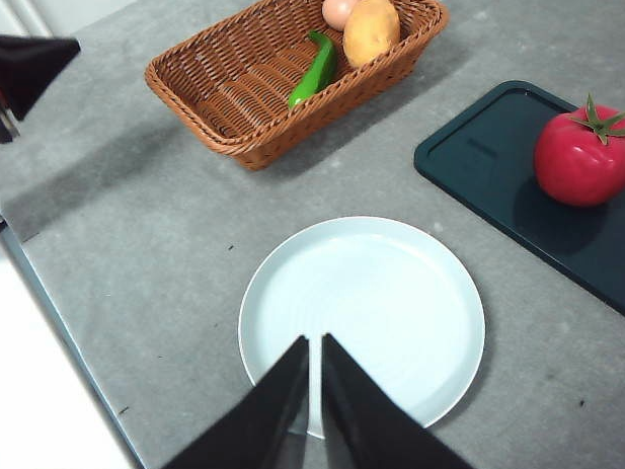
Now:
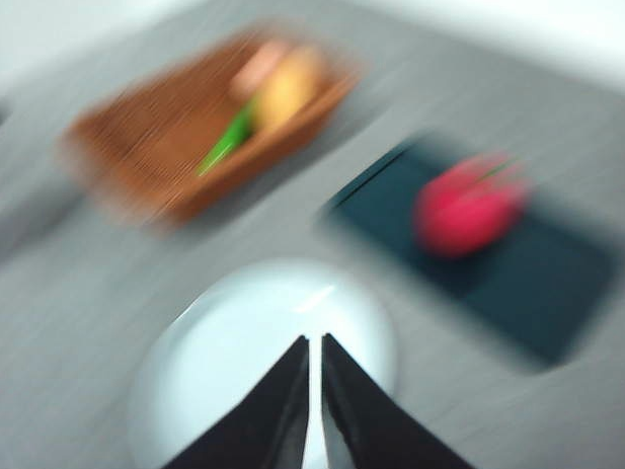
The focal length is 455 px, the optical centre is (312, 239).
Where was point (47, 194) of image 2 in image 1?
[131, 134]
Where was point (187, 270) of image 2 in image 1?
[267, 216]
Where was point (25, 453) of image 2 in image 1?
[115, 383]
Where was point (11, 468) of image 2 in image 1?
[101, 397]
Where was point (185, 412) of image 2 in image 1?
[266, 357]
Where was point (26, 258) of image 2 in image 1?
[113, 197]
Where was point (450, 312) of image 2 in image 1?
[552, 276]
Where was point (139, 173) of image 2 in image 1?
[219, 114]
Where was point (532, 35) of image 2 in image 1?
out of view
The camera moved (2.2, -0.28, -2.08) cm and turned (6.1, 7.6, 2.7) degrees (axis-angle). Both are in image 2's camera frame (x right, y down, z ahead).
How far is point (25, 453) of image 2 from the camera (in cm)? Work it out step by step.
Match in image 1: (115, 383)
Lens distortion: small
With the camera's turn undone = (115, 383) rotated by (-6.1, -7.6, -2.7) degrees = (37, 463)
Parallax in x = 37 − 25 = 12 px
Pixels from centre = 37 − 312 = -275 px
Depth = (focal length × move right − pixels from centre × move ahead) / parallax = (455 × 2.2 − (-275) × (-2.08)) / 12 = (1001 − 572) / 12 = 429 / 12 = 35.8 cm
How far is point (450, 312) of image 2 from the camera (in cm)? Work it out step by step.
Match in image 1: (552, 276)
Lens distortion: small
With the camera's turn undone = (552, 276) rotated by (-6.1, -7.6, -2.7) degrees = (484, 312)
Parallax in x = 484 − 450 = 34 px
Pixels from centre = 484 − 312 = 172 px
Depth = (focal length × move right − pixels from centre × move ahead) / parallax = (455 × 2.2 − 172 × (-2.08)) / 34 = (1001 − (-357.76)) / 34 = 1358.76 / 34 = 40.0 cm
